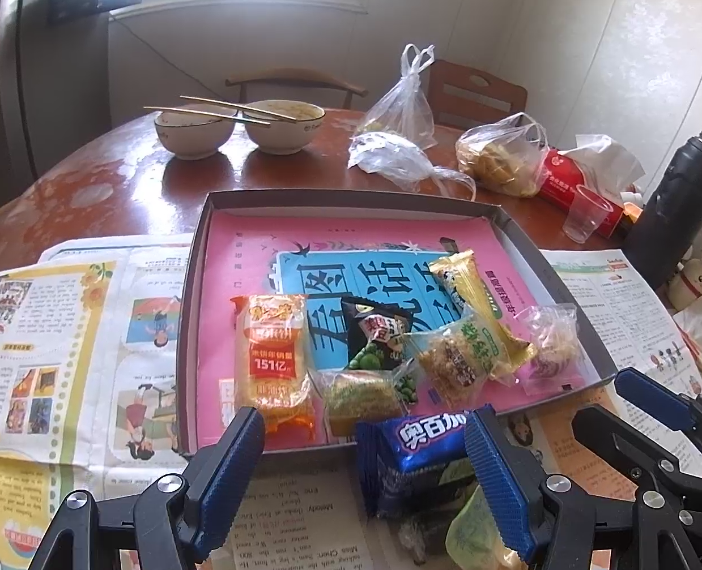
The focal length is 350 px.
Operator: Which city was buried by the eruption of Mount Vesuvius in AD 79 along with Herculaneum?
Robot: Pompeii was buried by the eruption along with Herculaneum.
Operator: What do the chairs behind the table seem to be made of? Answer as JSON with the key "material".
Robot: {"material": "wood"}
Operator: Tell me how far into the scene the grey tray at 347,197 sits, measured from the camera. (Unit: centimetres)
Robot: 32.6 cm
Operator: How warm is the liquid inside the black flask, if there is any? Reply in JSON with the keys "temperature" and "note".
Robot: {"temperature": null, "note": "The photo can't show what is inside the flask or how warm it is."}
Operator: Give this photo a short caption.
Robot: Packaged snacks on a newspaper-covered table
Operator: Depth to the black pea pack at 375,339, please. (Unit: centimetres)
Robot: 20.0 cm
